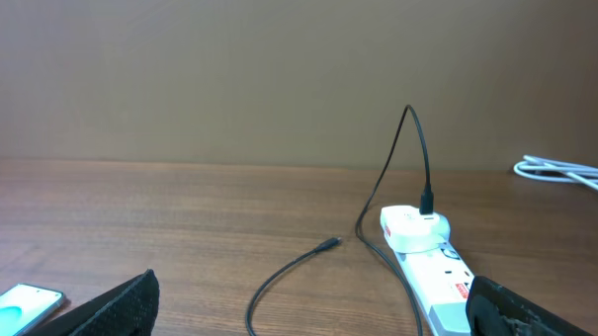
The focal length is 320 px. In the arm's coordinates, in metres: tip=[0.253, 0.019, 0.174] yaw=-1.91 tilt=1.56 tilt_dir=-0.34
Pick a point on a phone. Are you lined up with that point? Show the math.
Phone: at (30, 302)
Spot straight below the gripper: below the picture
Gap right in the picture ≈ -0.296 m
Gap up in the picture ≈ 0.169 m
Picture right, in the arm's axes = (cos(yaw), sin(yaw)) = (cos(-1.91), sin(-1.91)) = (-0.333, -0.943)
Picture up, in the arm's axes = (-sin(yaw), cos(yaw)) = (0.943, -0.333)
Move = gap right · picture right + gap up · picture up = -0.296 · (-0.333, -0.943) + 0.169 · (0.943, -0.333) = (0.258, 0.223) m
Goal = tip + move = (0.253, 0.019) + (0.258, 0.223) = (0.511, 0.242) m
Length of the move = √(0.258² + 0.223²) = 0.341 m
Lined up (within 0.02 m)? 0.341 ≥ 0.02, so no
